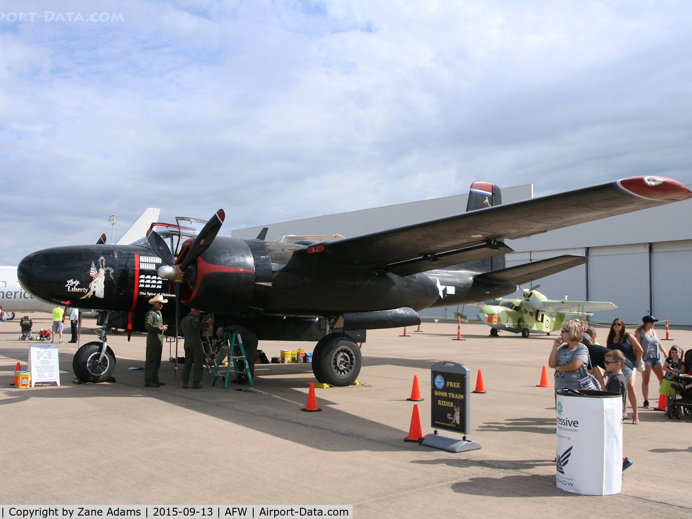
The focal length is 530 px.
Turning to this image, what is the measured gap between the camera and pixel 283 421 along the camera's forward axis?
7556 mm

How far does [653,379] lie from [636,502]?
31.9ft

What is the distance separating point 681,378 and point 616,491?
4.40 metres

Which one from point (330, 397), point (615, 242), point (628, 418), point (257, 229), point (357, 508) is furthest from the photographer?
point (257, 229)

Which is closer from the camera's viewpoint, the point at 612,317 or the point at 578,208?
the point at 578,208

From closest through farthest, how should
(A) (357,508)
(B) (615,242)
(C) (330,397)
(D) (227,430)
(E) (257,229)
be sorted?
(A) (357,508) → (D) (227,430) → (C) (330,397) → (B) (615,242) → (E) (257,229)

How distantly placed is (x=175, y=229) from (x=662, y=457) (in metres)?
9.93

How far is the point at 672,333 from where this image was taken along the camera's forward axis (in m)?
32.1

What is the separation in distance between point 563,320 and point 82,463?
31360 millimetres

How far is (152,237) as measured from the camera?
11502 millimetres

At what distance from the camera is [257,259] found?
394 inches

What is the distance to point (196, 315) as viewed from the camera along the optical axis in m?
10.4

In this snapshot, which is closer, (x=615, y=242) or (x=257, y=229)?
(x=615, y=242)

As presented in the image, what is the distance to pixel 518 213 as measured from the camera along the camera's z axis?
7795 millimetres

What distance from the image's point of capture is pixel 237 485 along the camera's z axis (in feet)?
15.7

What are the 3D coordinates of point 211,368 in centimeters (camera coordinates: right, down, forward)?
(-334, 271, 1315)

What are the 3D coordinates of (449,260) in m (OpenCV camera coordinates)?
(2.14, 0.03, 10.98)

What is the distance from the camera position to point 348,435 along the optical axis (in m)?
6.81

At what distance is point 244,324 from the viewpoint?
12148 millimetres

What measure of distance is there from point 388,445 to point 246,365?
5030mm

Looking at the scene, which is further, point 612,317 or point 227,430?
point 612,317

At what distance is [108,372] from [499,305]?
84.7ft

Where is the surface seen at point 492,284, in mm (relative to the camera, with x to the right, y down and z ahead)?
(3974, 687, 14380)
